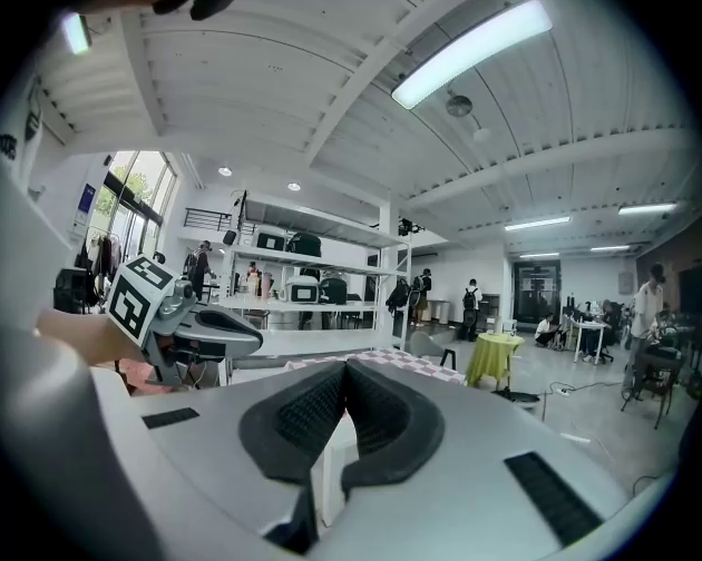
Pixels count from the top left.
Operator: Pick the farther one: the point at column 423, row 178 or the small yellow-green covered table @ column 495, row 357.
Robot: the point at column 423, row 178
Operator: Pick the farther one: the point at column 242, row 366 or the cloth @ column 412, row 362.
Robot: the point at column 242, row 366
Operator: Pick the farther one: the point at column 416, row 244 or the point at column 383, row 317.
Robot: the point at column 416, row 244
